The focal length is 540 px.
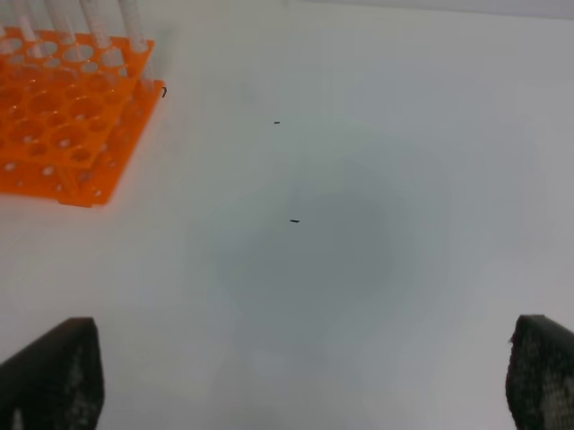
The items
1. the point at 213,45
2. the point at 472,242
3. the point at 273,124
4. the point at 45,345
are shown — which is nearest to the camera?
the point at 45,345

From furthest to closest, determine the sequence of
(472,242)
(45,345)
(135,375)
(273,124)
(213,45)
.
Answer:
(213,45), (273,124), (472,242), (135,375), (45,345)

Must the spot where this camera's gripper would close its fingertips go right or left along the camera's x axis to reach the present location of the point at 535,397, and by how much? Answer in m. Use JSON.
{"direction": "right", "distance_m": 0.046}

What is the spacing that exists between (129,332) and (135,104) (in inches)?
9.52

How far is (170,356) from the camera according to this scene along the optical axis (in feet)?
1.31

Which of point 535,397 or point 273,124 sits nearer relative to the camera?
point 535,397

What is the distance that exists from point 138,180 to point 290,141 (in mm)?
152

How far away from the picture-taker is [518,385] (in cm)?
11.6

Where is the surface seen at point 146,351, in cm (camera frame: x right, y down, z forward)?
(-10.2, 9.9, 40.3)

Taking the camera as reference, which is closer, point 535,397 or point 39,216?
point 535,397

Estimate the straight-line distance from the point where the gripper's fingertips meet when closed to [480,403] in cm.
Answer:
29.6

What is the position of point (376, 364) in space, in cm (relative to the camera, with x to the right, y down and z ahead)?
(6.6, 10.5, 39.0)

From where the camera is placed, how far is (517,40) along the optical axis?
0.63 metres

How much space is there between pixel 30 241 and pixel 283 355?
246 mm

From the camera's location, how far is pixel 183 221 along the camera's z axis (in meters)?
0.48

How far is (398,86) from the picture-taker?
23.14 inches

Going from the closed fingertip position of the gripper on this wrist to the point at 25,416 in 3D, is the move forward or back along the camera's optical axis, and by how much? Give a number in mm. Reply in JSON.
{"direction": "back", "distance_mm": 32}

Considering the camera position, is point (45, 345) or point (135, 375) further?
point (135, 375)

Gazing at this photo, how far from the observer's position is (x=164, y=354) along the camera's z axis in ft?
1.32

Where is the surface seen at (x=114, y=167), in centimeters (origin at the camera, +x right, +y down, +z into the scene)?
(-15.8, -4.8, 50.4)

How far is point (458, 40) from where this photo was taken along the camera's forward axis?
636 mm

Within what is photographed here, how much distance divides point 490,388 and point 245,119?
0.34m

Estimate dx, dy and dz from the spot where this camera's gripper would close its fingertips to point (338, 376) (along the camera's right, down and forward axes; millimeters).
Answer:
(34, 82, 266)

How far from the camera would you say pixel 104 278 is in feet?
1.46

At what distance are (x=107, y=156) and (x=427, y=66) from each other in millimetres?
358

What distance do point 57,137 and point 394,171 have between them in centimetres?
30.3

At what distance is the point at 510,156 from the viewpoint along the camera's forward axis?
515mm
